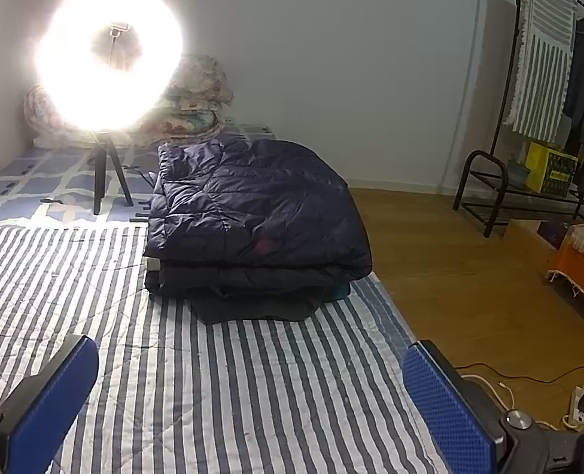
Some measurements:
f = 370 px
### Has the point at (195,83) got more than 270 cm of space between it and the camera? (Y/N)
N

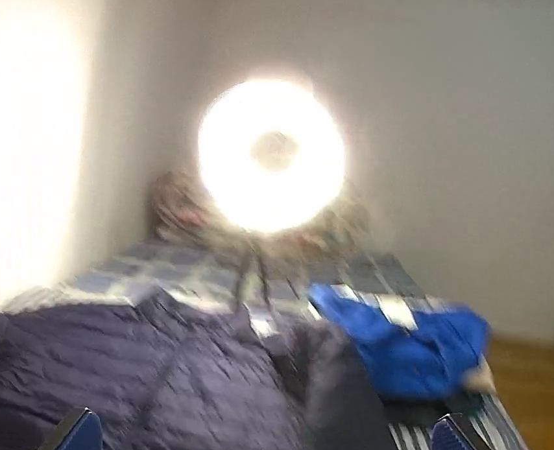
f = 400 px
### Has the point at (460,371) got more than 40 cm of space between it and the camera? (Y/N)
Y

